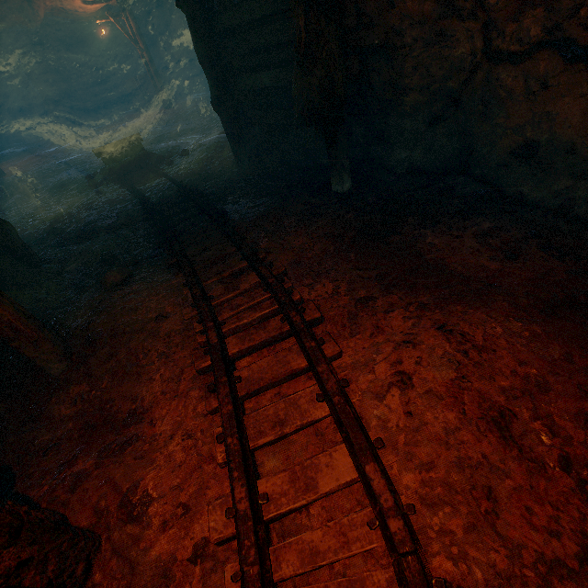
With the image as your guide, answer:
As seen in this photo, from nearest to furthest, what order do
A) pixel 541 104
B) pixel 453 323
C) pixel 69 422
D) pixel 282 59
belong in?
pixel 453 323, pixel 69 422, pixel 541 104, pixel 282 59

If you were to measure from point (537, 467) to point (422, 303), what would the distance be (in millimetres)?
1303

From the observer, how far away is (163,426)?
2.22m

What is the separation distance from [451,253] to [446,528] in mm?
2397

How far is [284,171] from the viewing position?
559 centimetres

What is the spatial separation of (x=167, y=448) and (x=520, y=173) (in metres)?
4.33

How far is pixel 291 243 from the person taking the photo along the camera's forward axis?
142 inches

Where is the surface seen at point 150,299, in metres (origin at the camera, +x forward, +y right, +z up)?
(3.29, -1.61, -0.06)

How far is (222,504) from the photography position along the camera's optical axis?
169cm

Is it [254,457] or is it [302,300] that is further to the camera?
[302,300]

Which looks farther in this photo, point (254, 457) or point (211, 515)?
point (254, 457)

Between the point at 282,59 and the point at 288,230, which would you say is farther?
the point at 282,59

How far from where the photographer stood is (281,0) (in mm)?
3684

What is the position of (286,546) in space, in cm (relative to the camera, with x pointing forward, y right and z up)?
(149, -4, -128)

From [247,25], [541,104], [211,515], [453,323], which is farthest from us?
[247,25]

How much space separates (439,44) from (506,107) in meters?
0.99

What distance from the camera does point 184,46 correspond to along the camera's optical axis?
19.4m

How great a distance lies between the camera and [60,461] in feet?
7.30

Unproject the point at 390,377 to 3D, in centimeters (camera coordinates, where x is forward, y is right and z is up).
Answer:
(202, 66, -57)

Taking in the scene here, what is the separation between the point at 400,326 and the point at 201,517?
185 centimetres

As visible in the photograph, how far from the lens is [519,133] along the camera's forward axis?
3.09 meters

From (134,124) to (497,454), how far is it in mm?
18829

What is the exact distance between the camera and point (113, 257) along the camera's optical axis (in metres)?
4.35
